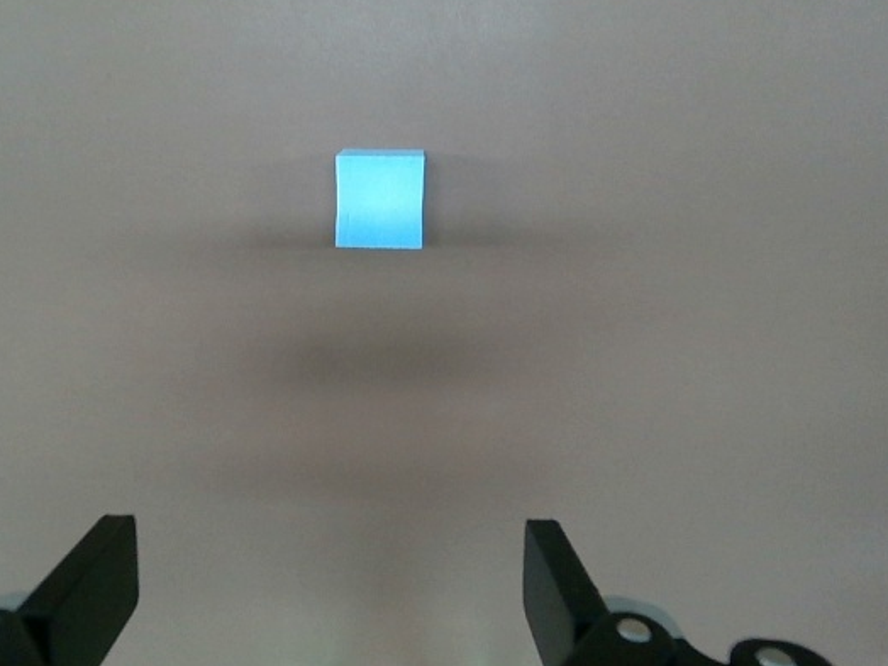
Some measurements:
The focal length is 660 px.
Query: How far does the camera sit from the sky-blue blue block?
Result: About 42.8 centimetres
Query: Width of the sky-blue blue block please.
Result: About 5.5 centimetres
